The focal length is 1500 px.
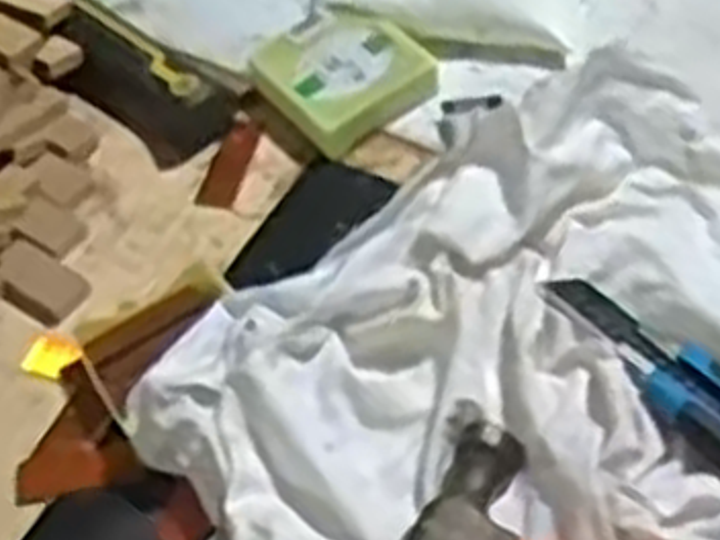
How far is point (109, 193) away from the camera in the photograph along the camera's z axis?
0.69 metres

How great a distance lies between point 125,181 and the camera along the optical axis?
2.270ft

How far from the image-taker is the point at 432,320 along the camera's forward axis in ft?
1.89

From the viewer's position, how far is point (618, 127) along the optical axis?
62.8cm

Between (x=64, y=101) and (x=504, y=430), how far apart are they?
284 millimetres

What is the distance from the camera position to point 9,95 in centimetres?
66.4

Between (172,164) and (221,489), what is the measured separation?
19.0 cm

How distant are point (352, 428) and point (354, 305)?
0.05 meters

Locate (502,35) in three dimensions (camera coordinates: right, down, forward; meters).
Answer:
(0.066, -0.108, 0.691)

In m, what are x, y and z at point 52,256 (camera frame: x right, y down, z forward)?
(-0.134, -0.006, 0.662)

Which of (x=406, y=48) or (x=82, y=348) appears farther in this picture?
(x=406, y=48)

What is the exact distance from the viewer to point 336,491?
53.5 cm

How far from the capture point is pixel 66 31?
70.9 centimetres

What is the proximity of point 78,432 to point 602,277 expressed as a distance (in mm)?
220

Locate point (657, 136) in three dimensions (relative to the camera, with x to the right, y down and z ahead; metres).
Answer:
(0.126, -0.057, 0.627)

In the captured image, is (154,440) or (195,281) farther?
(195,281)

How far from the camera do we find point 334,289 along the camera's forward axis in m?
0.58

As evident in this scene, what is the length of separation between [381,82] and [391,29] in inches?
1.37

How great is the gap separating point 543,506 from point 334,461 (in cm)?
7.7

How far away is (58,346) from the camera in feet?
2.08

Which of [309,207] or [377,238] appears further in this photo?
[309,207]
